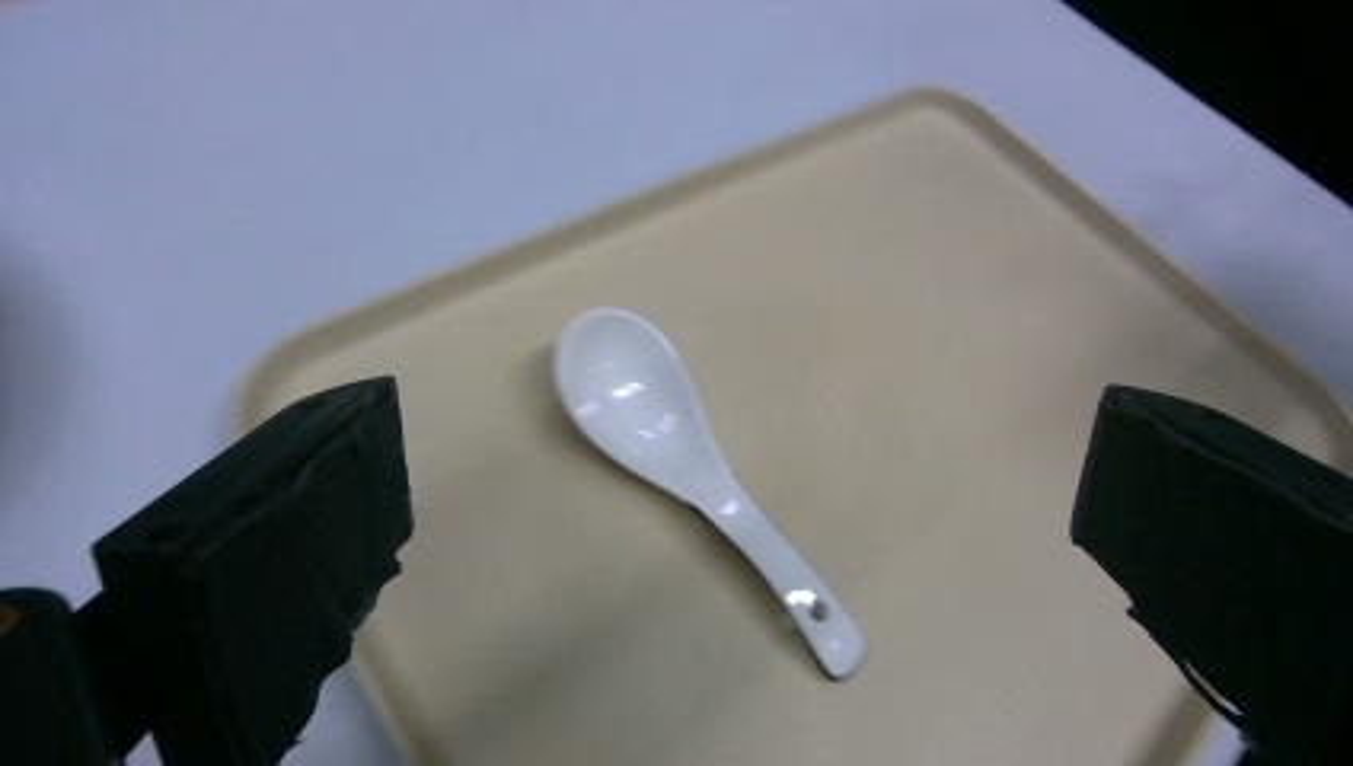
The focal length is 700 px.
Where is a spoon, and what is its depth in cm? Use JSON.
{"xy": [623, 381], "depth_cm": 22.8}
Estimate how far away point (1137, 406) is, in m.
0.078
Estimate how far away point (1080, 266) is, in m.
0.334
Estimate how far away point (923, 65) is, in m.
0.401
